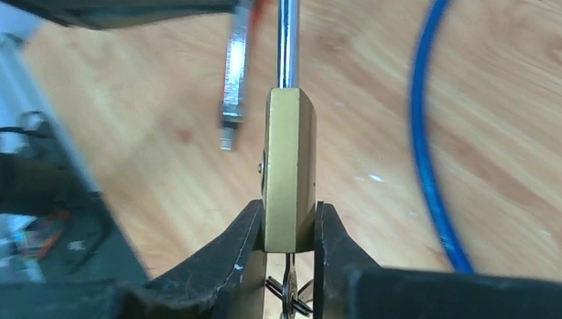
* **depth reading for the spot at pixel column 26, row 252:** 466 millimetres
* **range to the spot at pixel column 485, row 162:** 262 millimetres
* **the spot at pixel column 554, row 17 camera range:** 261 millimetres
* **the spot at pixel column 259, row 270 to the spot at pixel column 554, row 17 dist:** 276 millimetres
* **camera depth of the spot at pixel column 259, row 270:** 115 millimetres
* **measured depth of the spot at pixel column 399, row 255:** 275 millimetres
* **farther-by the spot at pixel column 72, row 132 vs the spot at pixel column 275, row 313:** 177 millimetres
